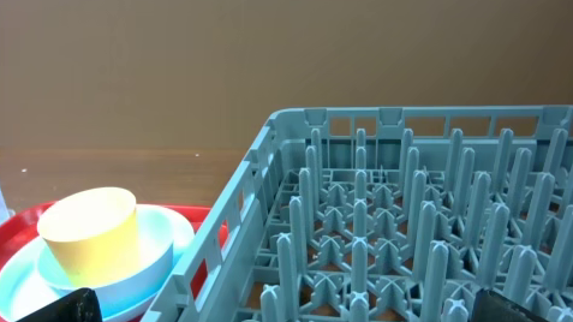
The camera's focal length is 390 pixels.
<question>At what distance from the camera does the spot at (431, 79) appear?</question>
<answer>Its depth is about 569 millimeters.</answer>
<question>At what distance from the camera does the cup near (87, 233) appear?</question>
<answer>Its depth is about 300 millimeters.</answer>
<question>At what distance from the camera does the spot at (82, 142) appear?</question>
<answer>Its depth is about 710 millimeters.</answer>
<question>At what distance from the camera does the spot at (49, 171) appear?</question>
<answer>Its depth is about 636 millimeters.</answer>
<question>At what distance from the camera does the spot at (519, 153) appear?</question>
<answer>Its depth is about 397 millimeters.</answer>
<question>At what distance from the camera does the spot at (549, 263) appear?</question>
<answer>Its depth is about 315 millimeters.</answer>
